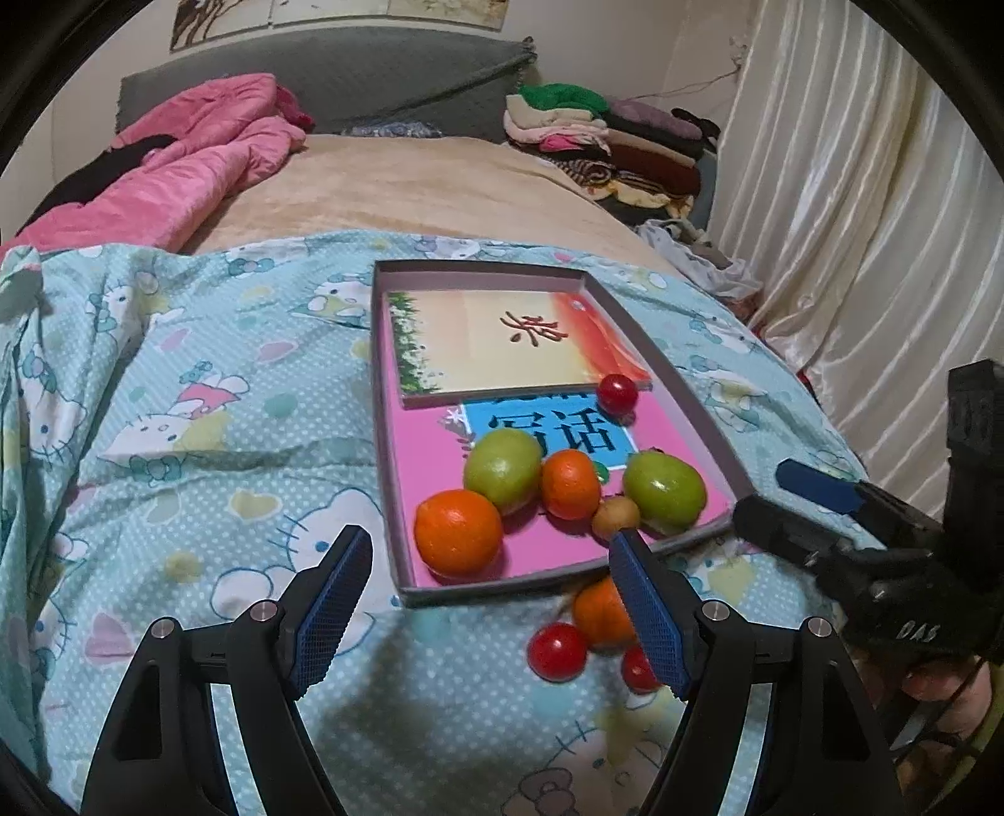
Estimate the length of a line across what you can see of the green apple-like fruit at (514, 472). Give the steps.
True size ≈ 3.9 cm
Endpoints: (475, 445), (539, 490)
Size in pixels = √((539 - 475)² + (490 - 445)²) = 78 px
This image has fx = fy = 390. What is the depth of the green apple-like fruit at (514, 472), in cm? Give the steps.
Depth = focal length × true size / size in pixels = 390 × 3.9 / 78 = 19.5 cm
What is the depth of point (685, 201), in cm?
141.3
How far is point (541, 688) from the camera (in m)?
0.153
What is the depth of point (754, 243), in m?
1.288
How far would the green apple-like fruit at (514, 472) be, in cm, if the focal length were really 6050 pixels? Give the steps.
Depth = focal length × true size / size in pixels = 6050 × 3.9 / 78 = 302.5 cm
